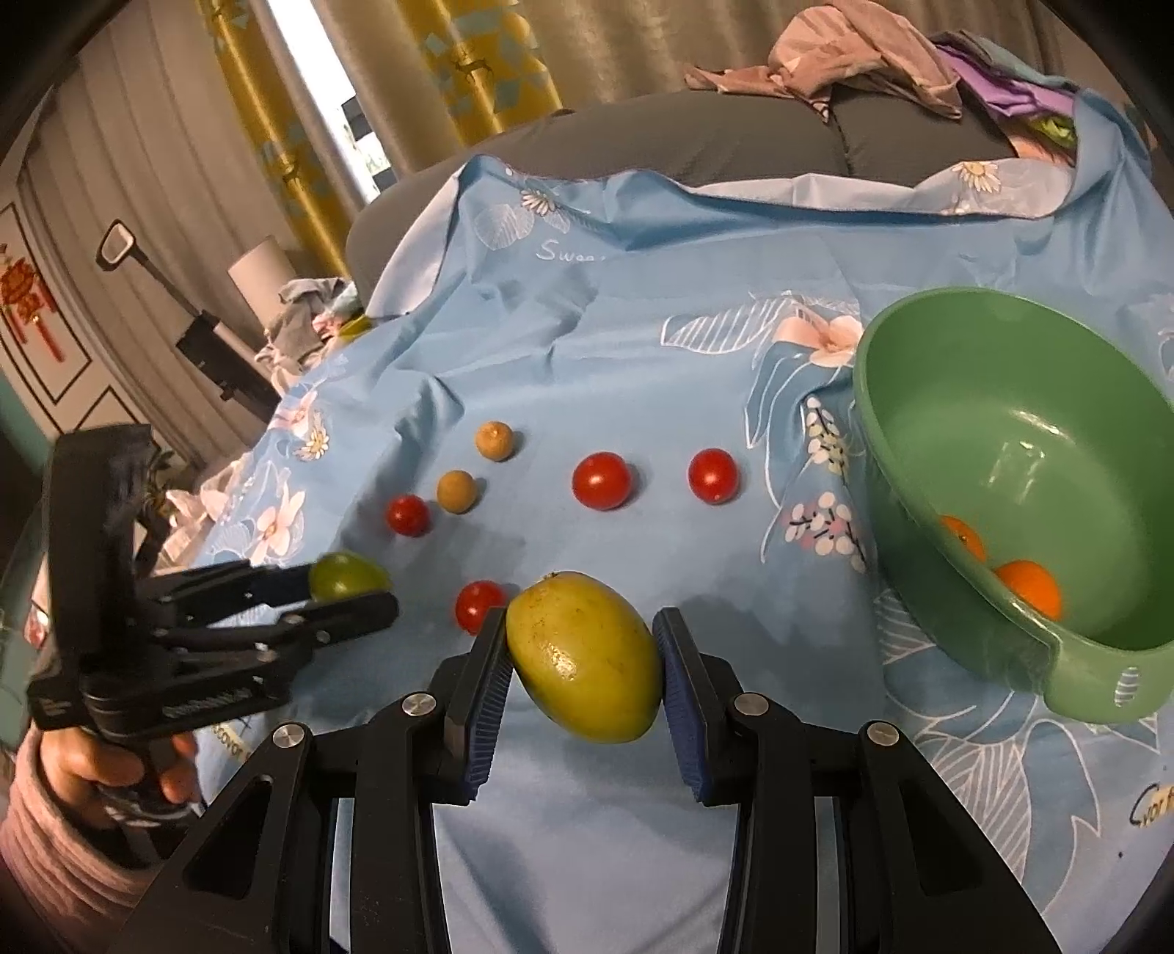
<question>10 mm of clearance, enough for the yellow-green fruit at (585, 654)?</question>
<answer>No.</answer>
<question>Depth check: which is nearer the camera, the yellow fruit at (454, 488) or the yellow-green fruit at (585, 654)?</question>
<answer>The yellow-green fruit.</answer>
